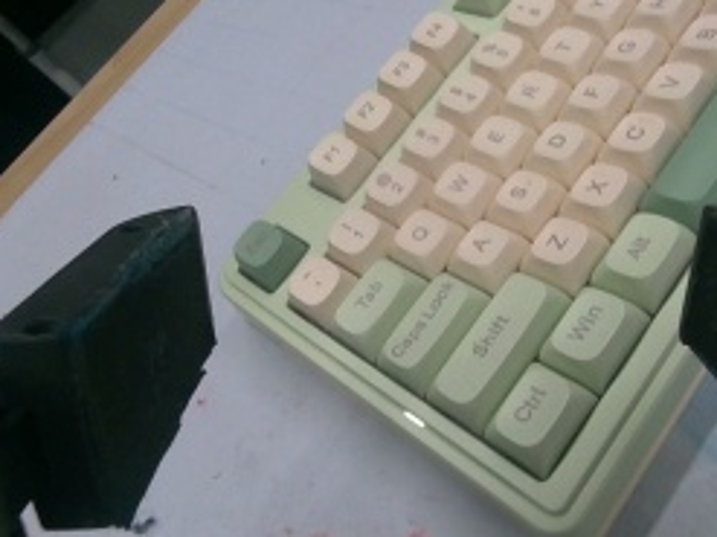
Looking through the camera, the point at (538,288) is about 15 centimeters away.
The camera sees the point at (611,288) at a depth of 15 centimeters.
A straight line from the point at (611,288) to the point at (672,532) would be 6 centimeters long.
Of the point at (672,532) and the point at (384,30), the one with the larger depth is the point at (384,30).
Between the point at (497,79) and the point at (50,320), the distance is 16 centimeters.
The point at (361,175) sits 21 centimeters from the camera.
